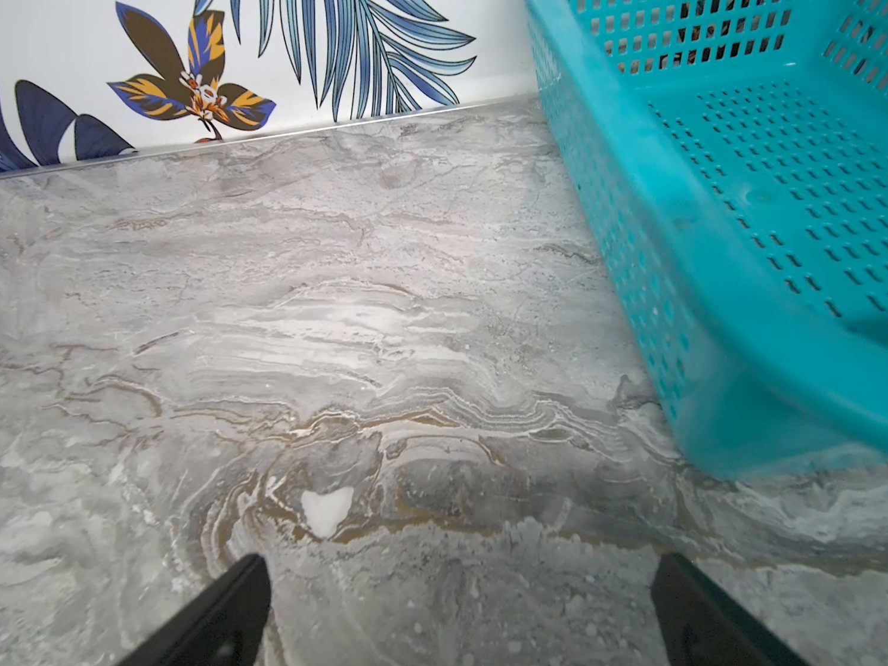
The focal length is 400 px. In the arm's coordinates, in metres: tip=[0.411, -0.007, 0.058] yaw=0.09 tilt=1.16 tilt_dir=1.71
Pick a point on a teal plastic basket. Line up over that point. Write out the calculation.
Teal plastic basket: at (842, 383)
Spot straight below the gripper: (483, 614)
Gap right in the picture ≈ 0.055 m
Gap up in the picture ≈ 0.009 m
Picture right, in the arm's axes = (cos(yaw), sin(yaw)) = (cos(0.09), sin(0.09)) = (0.996, 0.090)
Picture up, in the arm's axes = (-sin(yaw), cos(yaw)) = (-0.090, 0.996)
Move = gap right * picture right + gap up * picture up = 0.055 * (0.996, 0.090) + 0.009 * (-0.090, 0.996) = (0.054, 0.014) m
Goal = tip + move = (0.411, -0.007) + (0.054, 0.014) = (0.465, 0.007) m
Distance to move = sqrt(0.054^2 + 0.014^2) = 0.056 m
Lined up to begin with (within 0.02 m)? 0.056 >= 0.02, so no
